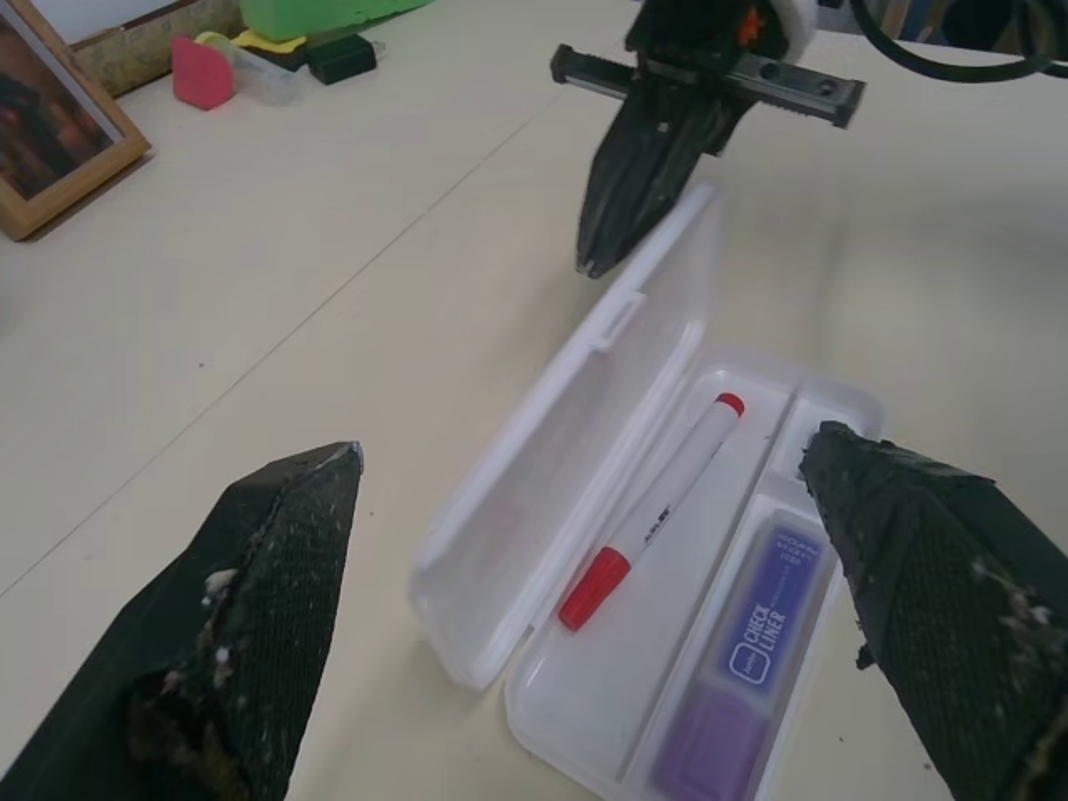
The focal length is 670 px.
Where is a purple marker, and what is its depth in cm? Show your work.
Location: (721, 730)
Edge pixels: (707, 654), (789, 686)
Apparent size = √((789 − 707)² + (686 − 654)²) = 88 px
Actual size ≈ 2.7 cm
Depth = focal length × actual size / apparent size = 670 × 2.7 / 88 = 20.6 cm
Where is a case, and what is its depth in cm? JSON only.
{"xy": [603, 696], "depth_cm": 22.1}
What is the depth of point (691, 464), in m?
0.265
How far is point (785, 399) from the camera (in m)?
0.294
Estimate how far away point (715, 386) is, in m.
0.307
